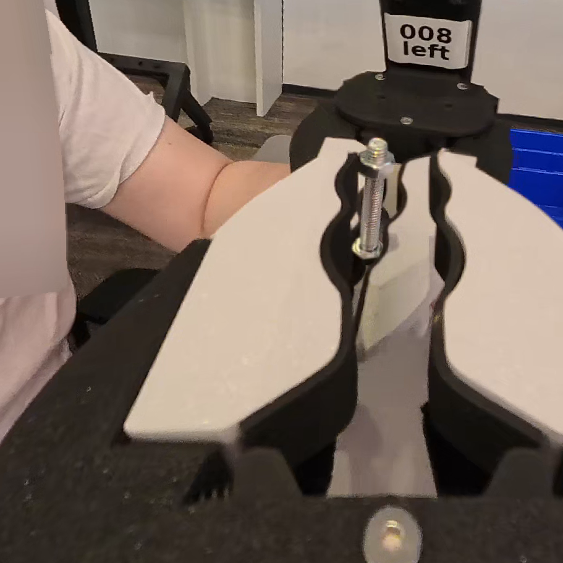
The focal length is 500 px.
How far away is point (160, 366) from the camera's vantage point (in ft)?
0.257

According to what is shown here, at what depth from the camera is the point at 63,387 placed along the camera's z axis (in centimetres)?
7.9

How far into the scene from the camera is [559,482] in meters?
0.062

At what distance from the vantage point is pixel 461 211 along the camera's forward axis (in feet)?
0.311

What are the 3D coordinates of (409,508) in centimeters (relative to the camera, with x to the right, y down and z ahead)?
(1.4, 2.3, 5.4)

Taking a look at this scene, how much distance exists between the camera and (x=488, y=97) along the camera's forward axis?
0.666 ft

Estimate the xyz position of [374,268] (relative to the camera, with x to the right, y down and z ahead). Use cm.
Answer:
(3.0, -0.5, 15.4)

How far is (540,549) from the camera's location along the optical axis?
4.9 centimetres

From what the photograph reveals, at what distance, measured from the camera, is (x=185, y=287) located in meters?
0.090

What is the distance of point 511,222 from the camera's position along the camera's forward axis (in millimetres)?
90

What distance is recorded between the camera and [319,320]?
0.262ft
